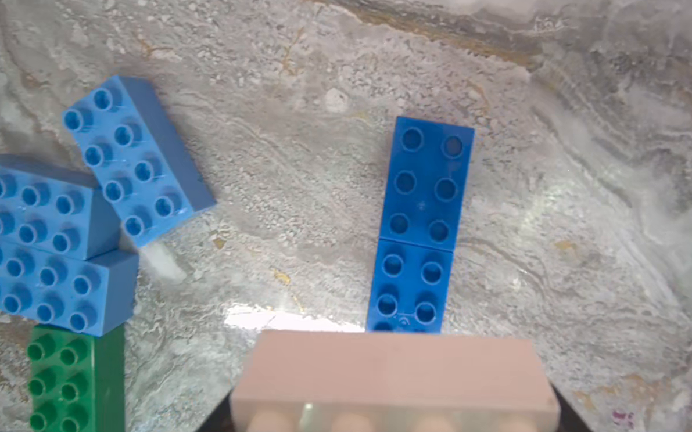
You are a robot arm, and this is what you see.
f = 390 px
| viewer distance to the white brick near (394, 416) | 7.0 cm. |
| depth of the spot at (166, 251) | 20.5 cm. |
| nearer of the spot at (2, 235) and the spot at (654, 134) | The spot at (654, 134). |
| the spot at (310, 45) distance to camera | 17.2 cm. |
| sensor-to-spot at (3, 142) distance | 21.1 cm. |
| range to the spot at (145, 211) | 18.1 cm. |
